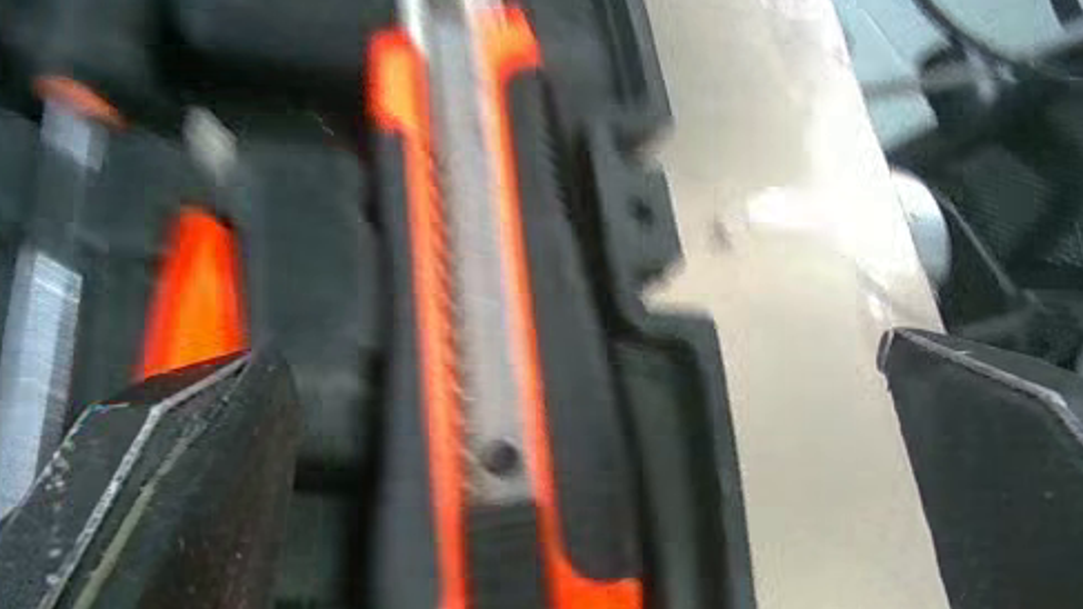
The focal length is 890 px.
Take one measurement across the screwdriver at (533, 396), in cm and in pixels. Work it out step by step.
Actual size ≈ 3.4 cm
Endpoints: (389, 404), (615, 392)
Apparent size = √((615 - 389)² + (404 - 392)²) = 226 px
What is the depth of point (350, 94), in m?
0.156
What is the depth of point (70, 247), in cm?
12.4
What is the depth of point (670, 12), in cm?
20.8
